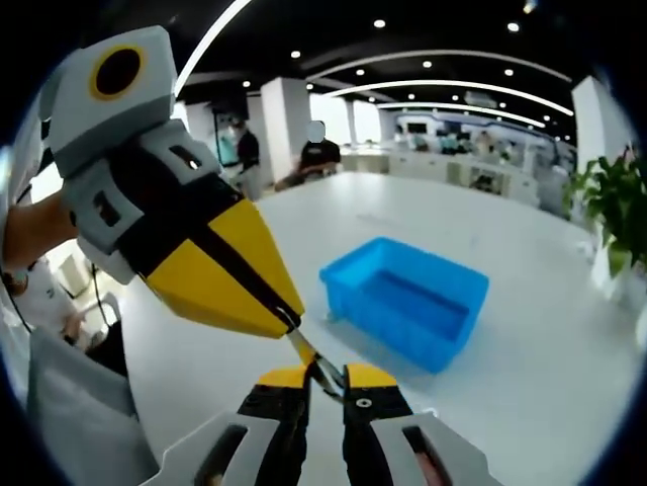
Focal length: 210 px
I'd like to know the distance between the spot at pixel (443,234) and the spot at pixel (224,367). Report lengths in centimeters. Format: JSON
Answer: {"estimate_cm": 45.8}
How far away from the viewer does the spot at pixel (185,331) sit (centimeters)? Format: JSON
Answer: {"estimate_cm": 24.5}
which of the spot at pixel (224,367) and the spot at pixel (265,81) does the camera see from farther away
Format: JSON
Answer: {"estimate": "spot at pixel (265,81)"}
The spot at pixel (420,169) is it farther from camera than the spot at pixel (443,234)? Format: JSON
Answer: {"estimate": true}
